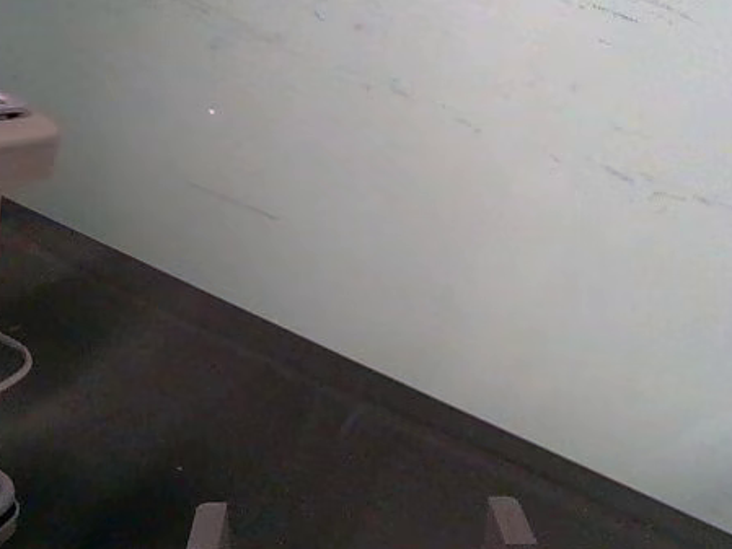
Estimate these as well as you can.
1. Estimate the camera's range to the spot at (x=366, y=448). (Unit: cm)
35.8 cm from the camera.
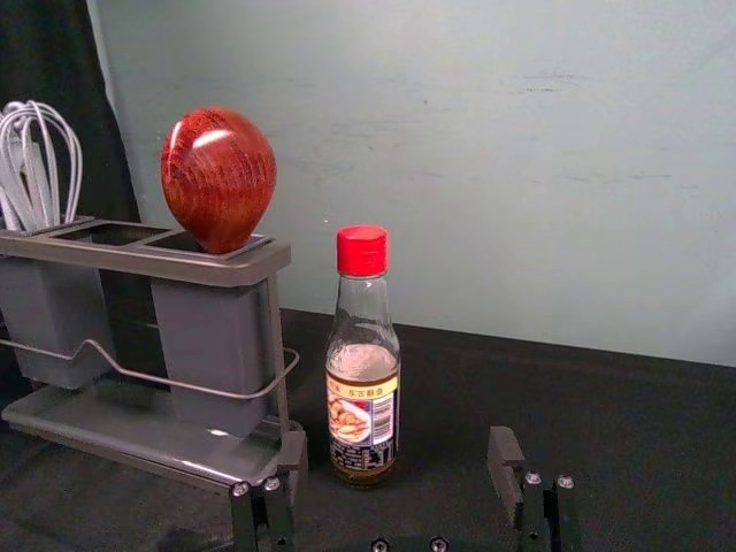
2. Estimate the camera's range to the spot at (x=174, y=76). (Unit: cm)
84.8 cm from the camera.
